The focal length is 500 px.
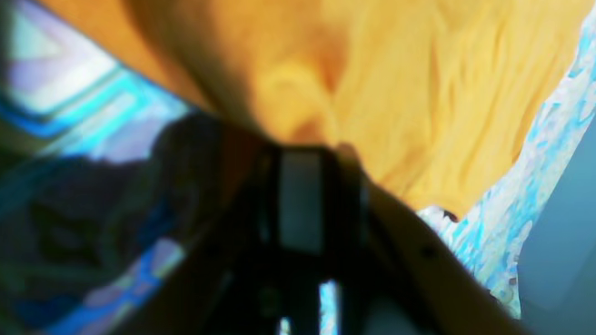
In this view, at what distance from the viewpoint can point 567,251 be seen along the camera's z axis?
750 millimetres

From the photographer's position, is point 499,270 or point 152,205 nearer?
point 152,205

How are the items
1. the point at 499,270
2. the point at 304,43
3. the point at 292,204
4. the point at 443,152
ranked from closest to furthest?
the point at 292,204 < the point at 304,43 < the point at 443,152 < the point at 499,270

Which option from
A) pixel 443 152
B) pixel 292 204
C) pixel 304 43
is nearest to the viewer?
pixel 292 204

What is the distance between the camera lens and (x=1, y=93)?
9.9cm

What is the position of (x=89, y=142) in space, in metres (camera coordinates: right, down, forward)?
(-0.044, -0.005, 0.107)

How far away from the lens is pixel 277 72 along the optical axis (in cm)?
11.8

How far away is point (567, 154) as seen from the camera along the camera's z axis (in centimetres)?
71.0

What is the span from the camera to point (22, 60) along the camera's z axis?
96 mm

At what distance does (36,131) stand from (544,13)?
0.906 feet

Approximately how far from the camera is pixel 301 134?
121mm

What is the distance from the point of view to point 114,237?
0.12 m

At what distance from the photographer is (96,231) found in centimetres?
11.6

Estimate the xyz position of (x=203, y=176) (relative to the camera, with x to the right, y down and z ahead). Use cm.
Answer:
(-2.4, 0.3, 12.9)

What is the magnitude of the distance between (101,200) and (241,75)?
0.139ft

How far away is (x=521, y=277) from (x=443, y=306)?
81.5 centimetres

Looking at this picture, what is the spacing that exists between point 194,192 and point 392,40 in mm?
83

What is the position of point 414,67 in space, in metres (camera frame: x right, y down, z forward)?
(0.044, -0.037, 0.187)

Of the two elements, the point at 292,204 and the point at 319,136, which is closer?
the point at 292,204

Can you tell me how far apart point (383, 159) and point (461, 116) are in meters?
0.07

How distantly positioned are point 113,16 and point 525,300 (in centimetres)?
83.8

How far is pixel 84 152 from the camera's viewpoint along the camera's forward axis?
0.352 feet

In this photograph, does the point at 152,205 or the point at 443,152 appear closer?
the point at 152,205
